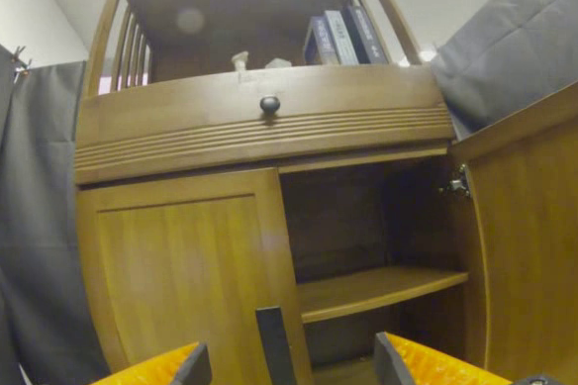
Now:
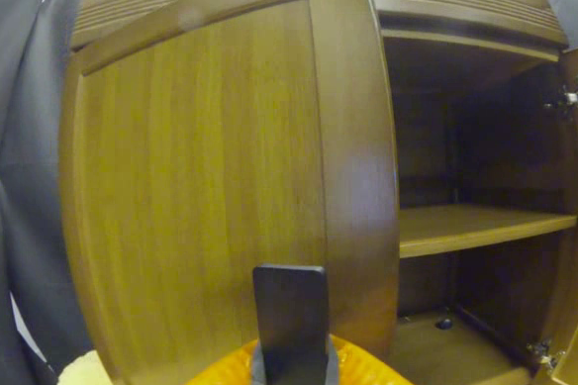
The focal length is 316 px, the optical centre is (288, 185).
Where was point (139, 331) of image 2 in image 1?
out of view
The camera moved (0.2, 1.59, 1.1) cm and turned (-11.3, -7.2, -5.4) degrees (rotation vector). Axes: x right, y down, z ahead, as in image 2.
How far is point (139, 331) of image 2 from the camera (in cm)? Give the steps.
Match in image 1: out of view, so can't triangulate
Depth ≈ 19.0 cm
